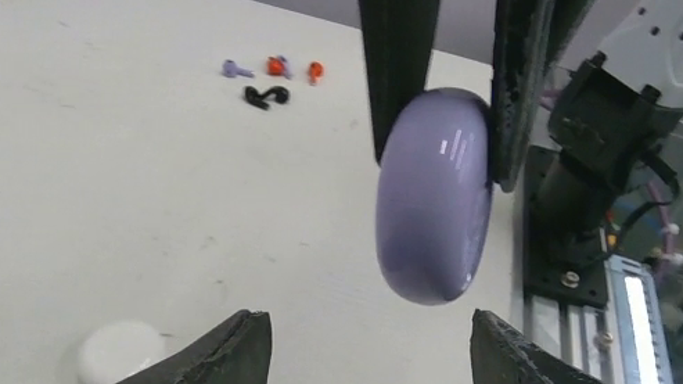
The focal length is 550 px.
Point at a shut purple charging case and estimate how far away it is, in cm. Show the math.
Pixel: (435, 197)
Edges: (425, 304), (443, 89)
Apparent size = √((443 − 425)² + (304 − 89)²) = 216 px
Real size ≈ 4.5 cm
Depth = focal length × real size ÷ apparent size = 550 × 4.5 ÷ 216 = 11.5 cm
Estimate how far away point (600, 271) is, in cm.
45.7
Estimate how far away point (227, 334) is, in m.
0.121
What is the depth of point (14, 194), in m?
0.406
